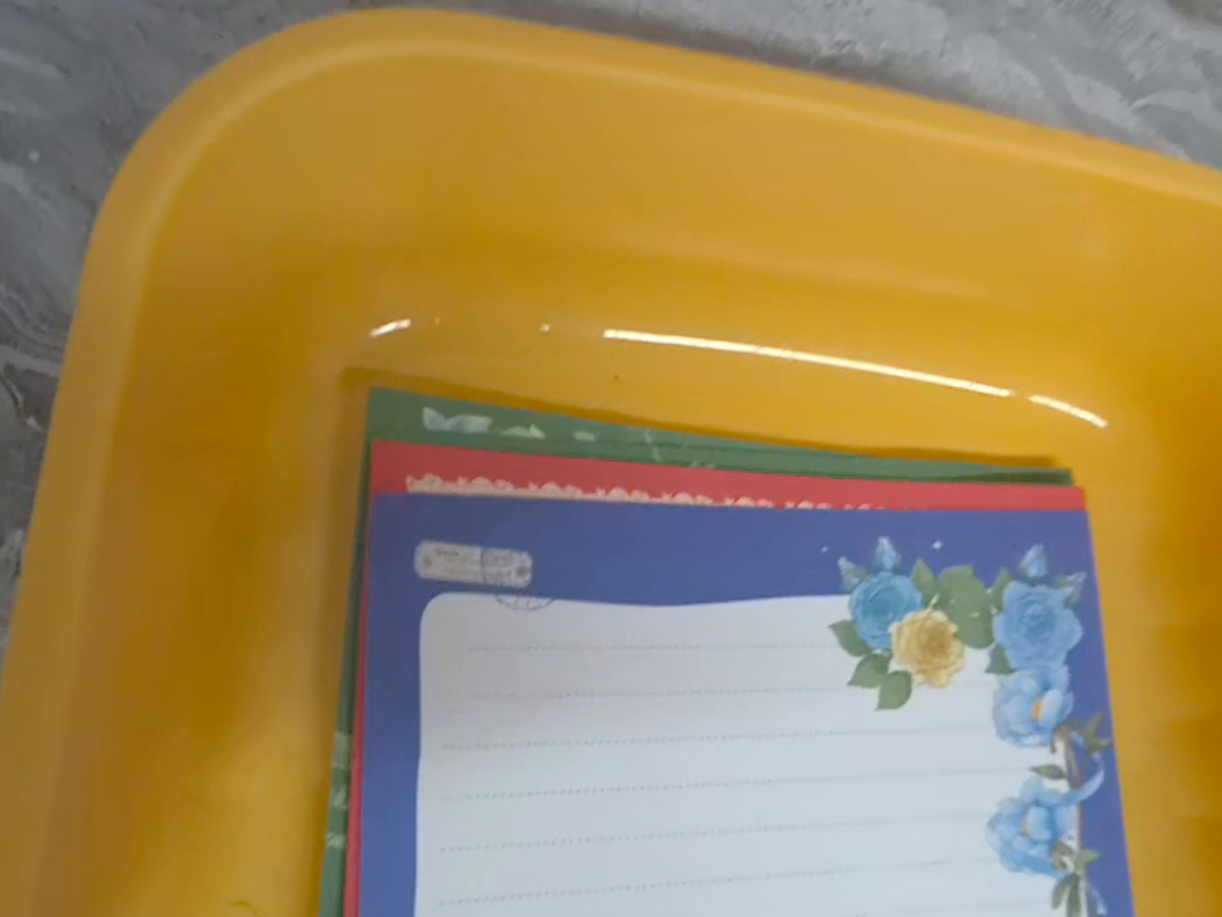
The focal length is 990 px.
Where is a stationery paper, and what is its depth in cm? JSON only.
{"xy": [743, 866], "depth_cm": 20.9}
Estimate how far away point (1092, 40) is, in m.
0.291
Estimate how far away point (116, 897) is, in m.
0.155
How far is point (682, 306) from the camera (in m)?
0.223
